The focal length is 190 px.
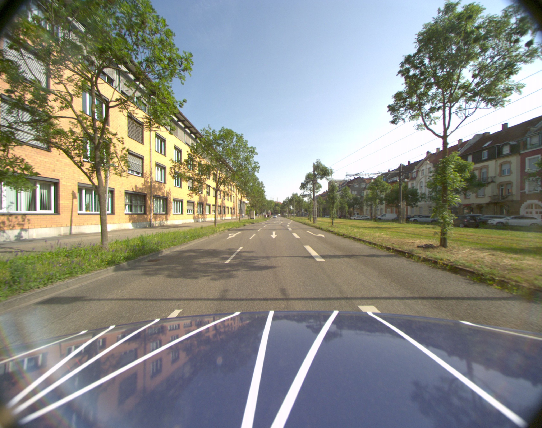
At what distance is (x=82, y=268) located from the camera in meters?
5.14

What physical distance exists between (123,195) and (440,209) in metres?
20.3

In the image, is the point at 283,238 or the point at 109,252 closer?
the point at 109,252

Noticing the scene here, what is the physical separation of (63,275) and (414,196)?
52.8m

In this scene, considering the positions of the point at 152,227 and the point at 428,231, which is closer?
the point at 428,231

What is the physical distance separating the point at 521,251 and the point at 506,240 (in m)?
3.86

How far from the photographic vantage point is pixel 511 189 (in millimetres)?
30298

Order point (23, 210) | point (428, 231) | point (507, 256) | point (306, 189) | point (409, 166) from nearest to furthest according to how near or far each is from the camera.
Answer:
1. point (507, 256)
2. point (23, 210)
3. point (428, 231)
4. point (306, 189)
5. point (409, 166)

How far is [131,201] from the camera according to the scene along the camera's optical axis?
1694 cm

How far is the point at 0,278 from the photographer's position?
4545 millimetres

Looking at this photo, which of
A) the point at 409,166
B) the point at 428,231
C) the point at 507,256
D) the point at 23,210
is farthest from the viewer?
the point at 409,166

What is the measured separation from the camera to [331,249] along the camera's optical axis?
27.8 ft

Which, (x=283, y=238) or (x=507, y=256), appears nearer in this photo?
(x=507, y=256)

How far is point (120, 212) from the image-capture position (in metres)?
15.4

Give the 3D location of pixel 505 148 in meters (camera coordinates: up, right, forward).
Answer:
(11.15, 38.31, 31.27)

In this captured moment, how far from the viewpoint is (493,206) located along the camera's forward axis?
107 ft

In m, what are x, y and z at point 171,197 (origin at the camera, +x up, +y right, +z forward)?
(2.28, -12.15, 23.02)

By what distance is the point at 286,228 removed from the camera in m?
20.0

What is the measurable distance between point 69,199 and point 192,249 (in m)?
9.00

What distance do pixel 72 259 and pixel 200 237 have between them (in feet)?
21.3

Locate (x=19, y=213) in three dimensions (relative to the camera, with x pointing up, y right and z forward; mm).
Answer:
(139, -14041, 10593)

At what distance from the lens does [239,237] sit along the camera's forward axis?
13.9m

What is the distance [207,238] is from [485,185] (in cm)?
4693
